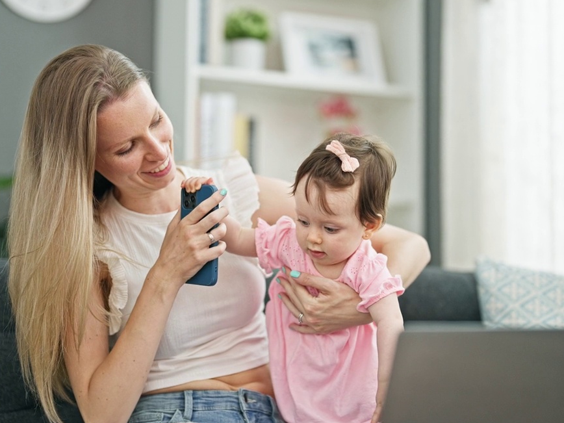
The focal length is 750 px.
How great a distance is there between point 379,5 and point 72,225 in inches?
98.3

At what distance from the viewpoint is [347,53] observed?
3.30m

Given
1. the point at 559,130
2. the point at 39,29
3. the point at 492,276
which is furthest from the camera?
the point at 39,29

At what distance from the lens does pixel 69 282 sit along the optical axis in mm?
1372

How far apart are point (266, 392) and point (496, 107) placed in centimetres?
170

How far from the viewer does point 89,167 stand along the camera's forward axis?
54.5 inches

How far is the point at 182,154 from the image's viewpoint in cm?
288

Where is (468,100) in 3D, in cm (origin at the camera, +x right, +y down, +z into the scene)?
(74, -44, 299)

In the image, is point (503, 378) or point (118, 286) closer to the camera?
point (503, 378)

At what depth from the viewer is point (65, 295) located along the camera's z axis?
1.38 meters

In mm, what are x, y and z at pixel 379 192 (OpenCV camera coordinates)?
(171, -33, 1327)

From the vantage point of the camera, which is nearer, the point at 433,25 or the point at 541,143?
the point at 541,143

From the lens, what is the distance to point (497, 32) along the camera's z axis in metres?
2.82

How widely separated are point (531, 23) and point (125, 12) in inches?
63.4

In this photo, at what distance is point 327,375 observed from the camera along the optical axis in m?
1.43

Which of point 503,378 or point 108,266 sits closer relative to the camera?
point 503,378

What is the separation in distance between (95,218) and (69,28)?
176 centimetres

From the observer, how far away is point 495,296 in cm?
201

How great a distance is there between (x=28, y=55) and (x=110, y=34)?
34cm

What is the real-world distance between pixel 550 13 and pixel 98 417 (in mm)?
2017

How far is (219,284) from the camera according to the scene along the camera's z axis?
4.98 ft

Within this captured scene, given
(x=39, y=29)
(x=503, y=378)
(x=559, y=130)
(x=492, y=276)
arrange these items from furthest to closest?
1. (x=39, y=29)
2. (x=559, y=130)
3. (x=492, y=276)
4. (x=503, y=378)

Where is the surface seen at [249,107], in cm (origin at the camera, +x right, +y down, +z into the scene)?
(-14, -45, 330)
